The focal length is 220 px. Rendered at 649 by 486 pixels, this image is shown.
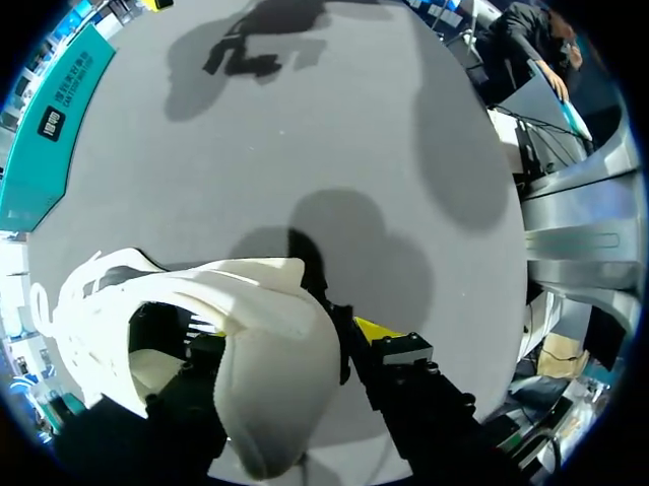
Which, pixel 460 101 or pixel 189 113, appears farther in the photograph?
pixel 460 101

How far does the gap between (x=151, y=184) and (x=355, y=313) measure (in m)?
0.213

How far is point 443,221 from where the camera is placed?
163mm

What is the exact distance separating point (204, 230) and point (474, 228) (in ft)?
0.771

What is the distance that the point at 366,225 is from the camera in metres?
0.158

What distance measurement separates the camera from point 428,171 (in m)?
0.164

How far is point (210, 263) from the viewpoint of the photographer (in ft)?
0.484

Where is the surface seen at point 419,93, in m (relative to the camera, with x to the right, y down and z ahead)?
(0.100, -0.154, 0.167)

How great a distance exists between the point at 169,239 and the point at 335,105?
18.4cm

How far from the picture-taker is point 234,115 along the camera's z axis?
0.153 m

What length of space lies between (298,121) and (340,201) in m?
0.078

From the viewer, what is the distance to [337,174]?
158 millimetres

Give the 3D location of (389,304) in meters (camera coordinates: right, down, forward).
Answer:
(0.051, 0.048, 0.158)

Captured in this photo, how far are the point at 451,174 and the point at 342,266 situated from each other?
13.1cm

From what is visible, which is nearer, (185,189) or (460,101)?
(185,189)

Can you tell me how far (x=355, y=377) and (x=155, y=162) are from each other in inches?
10.49

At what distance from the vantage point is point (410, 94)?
166mm

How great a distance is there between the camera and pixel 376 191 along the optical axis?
6.29 inches

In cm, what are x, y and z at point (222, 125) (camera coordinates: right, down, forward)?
(-8.8, -10.3, 15.2)

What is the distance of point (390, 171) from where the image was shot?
161 mm
